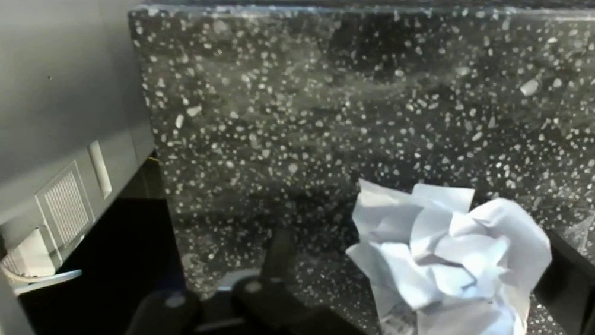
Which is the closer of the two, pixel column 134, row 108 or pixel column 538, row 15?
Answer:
pixel column 538, row 15
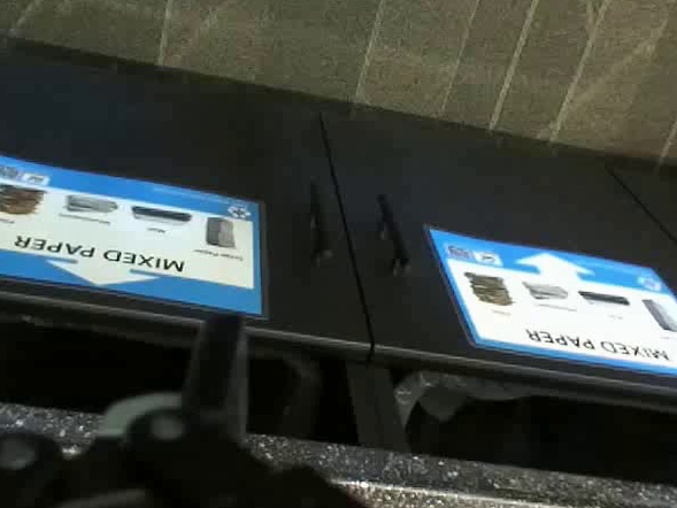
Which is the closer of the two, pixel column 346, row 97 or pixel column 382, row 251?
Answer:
pixel column 382, row 251
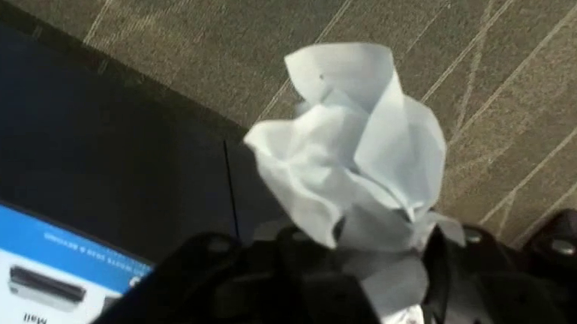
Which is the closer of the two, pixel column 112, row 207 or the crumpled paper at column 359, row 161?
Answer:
the crumpled paper at column 359, row 161
